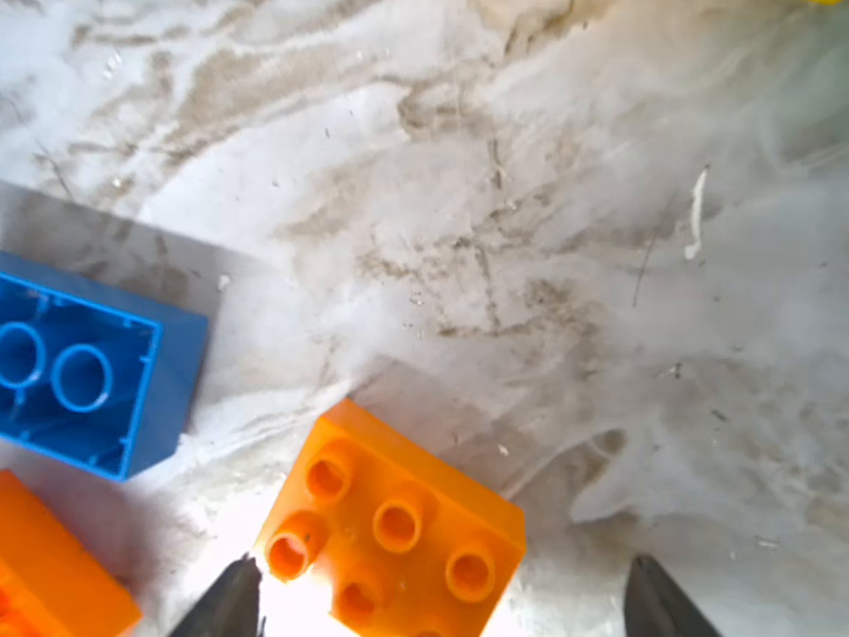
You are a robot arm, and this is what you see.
An instruction says 'move ___ from the blue brick seen at (63, 363) to reach the studded orange lego seen at (384, 526)' in the camera's view. Which word would make it wrong, left or right? Answer: left
Suppose the studded orange lego seen at (384, 526) stays put and the blue brick seen at (63, 363) is blown toward it. Would the blue brick seen at (63, 363) drift to the right in the photo? Answer: yes
Which of the studded orange lego seen at (384, 526) or the blue brick seen at (63, 363) survives longer if the picture is cropped downward from its top? Answer: the studded orange lego
